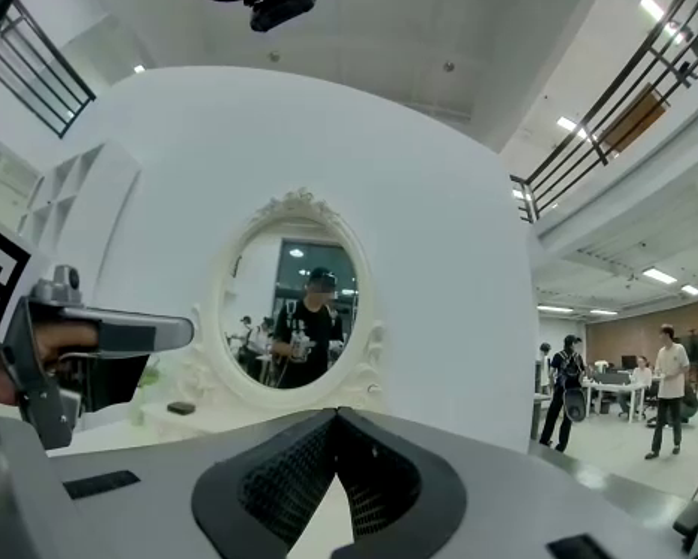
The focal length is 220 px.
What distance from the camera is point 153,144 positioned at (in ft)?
3.022

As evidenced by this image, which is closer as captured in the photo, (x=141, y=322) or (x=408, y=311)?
(x=141, y=322)

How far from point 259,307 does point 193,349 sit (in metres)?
0.249

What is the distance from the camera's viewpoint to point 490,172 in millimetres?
897

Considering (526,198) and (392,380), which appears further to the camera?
(526,198)

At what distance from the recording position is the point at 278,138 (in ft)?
2.910

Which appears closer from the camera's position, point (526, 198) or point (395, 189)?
point (395, 189)

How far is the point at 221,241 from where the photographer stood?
72.8 centimetres

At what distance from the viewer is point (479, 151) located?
0.937 m

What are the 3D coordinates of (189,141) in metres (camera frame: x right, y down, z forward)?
(-0.795, -0.729, 0.908)

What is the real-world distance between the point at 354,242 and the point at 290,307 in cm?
28.5

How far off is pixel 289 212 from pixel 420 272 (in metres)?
0.474

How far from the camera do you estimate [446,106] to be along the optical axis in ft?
12.935

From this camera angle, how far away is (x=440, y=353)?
639mm

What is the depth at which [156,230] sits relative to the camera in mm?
746

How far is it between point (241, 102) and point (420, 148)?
0.980m

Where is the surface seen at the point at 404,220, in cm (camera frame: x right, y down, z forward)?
(19.2, -20.5, 77.2)
